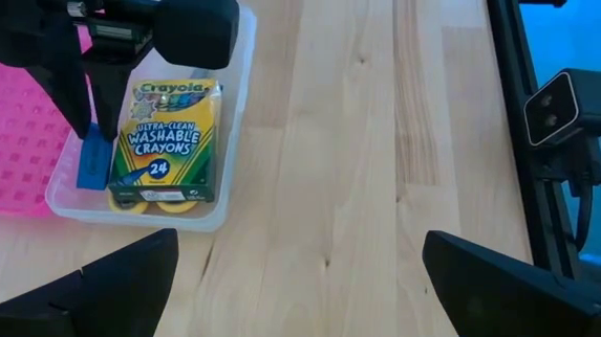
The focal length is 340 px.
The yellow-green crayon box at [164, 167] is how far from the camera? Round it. about 24 centimetres
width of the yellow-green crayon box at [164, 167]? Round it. about 7 centimetres
